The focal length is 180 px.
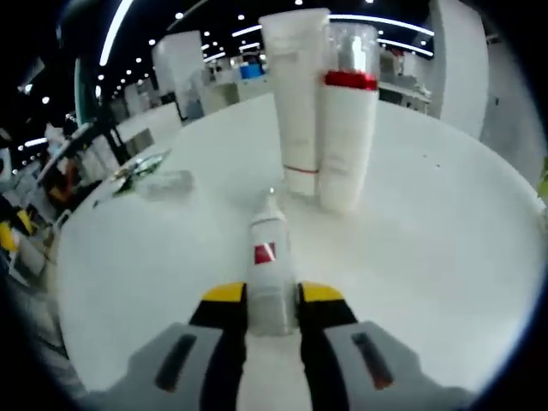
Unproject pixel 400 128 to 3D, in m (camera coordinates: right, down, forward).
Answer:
(0.314, -0.188, 0.335)

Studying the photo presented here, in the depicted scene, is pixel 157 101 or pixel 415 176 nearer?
pixel 415 176

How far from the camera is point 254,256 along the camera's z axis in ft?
0.359

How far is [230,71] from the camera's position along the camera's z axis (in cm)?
249.3

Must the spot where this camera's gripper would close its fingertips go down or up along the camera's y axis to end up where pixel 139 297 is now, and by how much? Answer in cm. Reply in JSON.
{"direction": "down", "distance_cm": 3.3}

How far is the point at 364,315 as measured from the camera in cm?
9.5

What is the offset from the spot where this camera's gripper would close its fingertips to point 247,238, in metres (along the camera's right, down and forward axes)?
(-0.036, -0.025, 0.031)

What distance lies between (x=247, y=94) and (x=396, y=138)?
2.757 metres

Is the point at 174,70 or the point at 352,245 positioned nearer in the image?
the point at 352,245

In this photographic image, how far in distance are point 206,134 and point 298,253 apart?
0.376 metres

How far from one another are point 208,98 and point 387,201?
380.0 cm

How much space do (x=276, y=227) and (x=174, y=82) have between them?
15.344 ft

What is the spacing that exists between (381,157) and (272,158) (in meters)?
0.172

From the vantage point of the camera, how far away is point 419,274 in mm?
105

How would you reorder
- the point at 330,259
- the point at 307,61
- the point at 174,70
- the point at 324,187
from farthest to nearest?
the point at 174,70
the point at 324,187
the point at 330,259
the point at 307,61

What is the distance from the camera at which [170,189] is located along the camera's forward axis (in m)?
0.228

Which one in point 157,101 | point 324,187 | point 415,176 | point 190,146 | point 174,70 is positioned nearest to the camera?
point 324,187

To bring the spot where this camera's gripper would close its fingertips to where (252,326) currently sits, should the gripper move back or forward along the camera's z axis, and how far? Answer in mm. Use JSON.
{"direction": "back", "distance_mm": 44}

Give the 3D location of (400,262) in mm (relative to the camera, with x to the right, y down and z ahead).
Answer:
(107, 49, 118)

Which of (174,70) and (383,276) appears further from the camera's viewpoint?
(174,70)

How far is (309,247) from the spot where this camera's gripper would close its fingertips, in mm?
31

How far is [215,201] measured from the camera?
0.202m

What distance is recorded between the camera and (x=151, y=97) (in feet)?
11.516

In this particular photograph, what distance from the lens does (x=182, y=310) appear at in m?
0.111

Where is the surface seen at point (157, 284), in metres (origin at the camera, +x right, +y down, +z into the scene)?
(-0.107, 0.074, 0.127)

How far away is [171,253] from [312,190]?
0.512 feet

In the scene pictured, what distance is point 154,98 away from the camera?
356.6 centimetres
